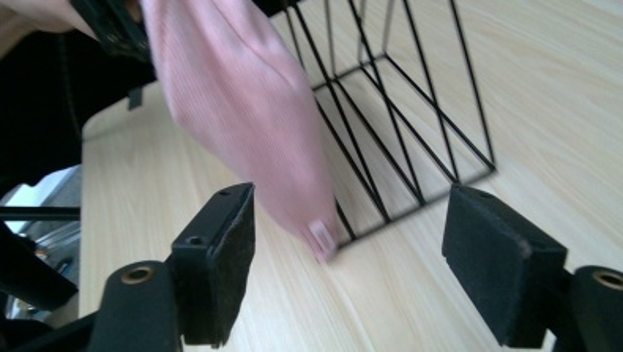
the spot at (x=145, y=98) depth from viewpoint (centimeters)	48.6
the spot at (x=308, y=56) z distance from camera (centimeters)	42.3
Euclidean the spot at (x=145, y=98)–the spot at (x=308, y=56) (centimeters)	24.1
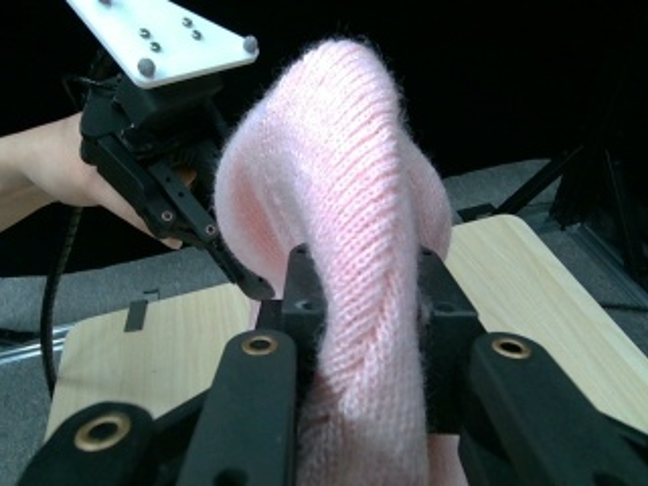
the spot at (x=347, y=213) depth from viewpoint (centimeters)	8.0
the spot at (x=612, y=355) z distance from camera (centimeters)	43.5
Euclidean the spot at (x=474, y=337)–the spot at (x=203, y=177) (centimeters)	19.8
